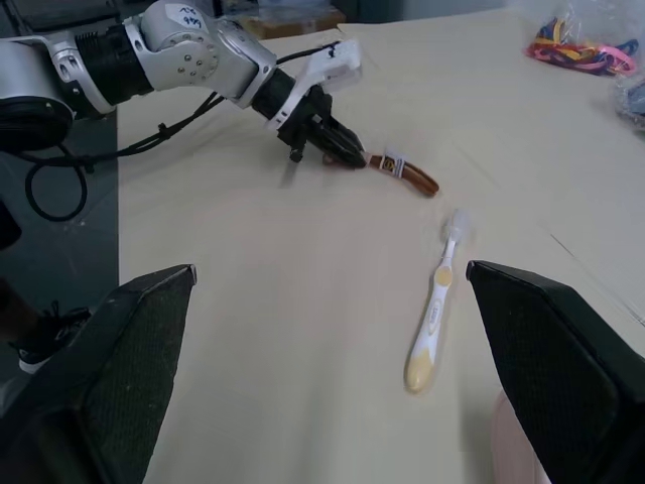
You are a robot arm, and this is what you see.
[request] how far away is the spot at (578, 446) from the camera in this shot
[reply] Looking through the camera, the spot at (578, 446) is about 63 mm away.
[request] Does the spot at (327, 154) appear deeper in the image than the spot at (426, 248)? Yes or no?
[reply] yes
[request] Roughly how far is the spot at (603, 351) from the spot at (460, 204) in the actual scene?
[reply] The real-world distance between the spot at (603, 351) and the spot at (460, 204) is approximately 369 mm.
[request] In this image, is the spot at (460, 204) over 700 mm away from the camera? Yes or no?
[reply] no
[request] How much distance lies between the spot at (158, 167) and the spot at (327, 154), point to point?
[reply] The straight-line distance between the spot at (158, 167) and the spot at (327, 154) is 200 mm.
